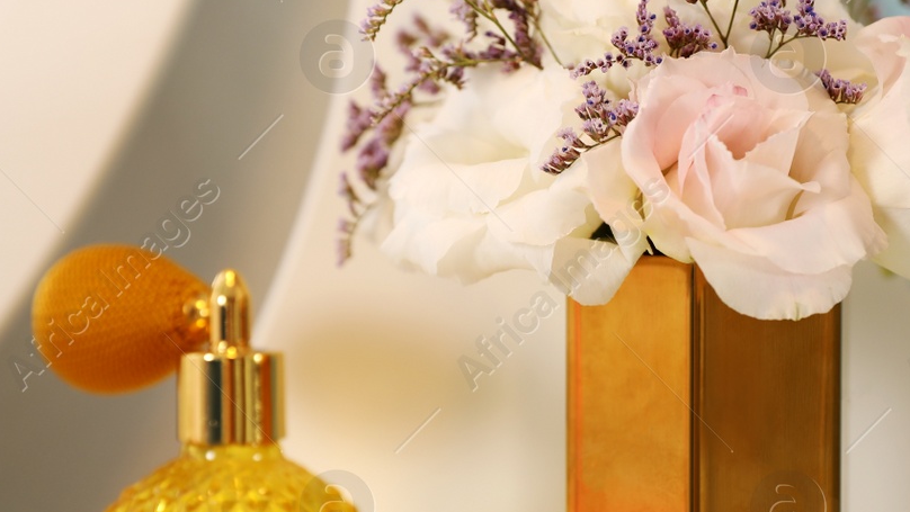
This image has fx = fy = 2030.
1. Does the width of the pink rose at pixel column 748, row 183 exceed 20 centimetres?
no
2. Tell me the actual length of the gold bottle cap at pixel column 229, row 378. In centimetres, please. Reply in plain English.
The longest visible dimension of the gold bottle cap at pixel column 229, row 378 is 5.1 centimetres.
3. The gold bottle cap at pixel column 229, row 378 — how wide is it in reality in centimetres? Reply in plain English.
The gold bottle cap at pixel column 229, row 378 measures 3.0 centimetres across.
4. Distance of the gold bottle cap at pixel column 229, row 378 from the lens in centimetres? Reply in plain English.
The gold bottle cap at pixel column 229, row 378 has a depth from the camera of 59.5 centimetres.
